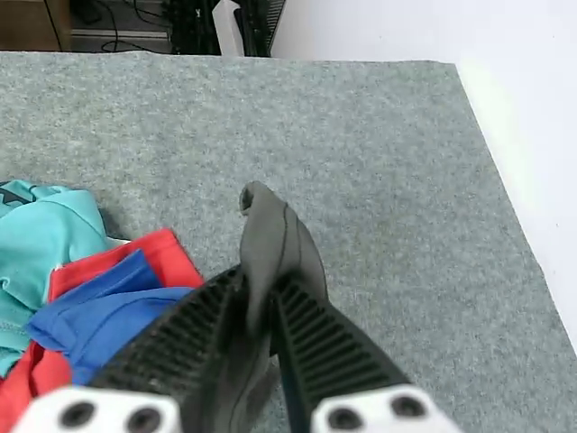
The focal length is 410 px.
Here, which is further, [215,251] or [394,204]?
[394,204]

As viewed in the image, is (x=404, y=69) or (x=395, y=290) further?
(x=404, y=69)

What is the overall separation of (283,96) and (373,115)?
0.11 meters

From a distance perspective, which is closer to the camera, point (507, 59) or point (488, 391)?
point (488, 391)

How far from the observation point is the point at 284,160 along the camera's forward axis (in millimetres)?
430

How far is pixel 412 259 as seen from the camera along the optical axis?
0.42 metres

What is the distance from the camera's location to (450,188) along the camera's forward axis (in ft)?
1.52

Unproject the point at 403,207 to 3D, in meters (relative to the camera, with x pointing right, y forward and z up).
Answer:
(0.128, 0.441, 0.004)

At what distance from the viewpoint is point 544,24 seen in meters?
0.42

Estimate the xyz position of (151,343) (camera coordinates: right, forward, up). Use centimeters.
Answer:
(-3.0, 9.3, -3.0)

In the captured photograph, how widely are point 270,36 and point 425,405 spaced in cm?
119.5

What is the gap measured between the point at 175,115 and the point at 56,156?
0.12 metres

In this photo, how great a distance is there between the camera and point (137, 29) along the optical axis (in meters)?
1.30

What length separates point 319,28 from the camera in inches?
33.96

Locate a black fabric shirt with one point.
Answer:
(270, 230)

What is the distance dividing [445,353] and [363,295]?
0.307 feet

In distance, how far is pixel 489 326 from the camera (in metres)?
0.41

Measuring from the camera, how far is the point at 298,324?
105 millimetres
